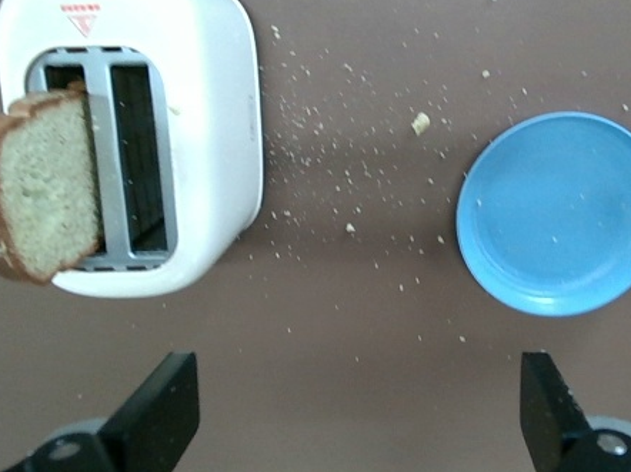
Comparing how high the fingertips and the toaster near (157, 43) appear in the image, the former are lower.
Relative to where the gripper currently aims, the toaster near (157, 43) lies 14 centimetres to the left and 12 centimetres up.
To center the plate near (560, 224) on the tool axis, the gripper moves 17 centimetres to the right and 4 centimetres down.
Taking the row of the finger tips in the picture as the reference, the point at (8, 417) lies below it.
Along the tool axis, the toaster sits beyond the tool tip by 19 centimetres.
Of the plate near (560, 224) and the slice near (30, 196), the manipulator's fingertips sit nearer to the slice.
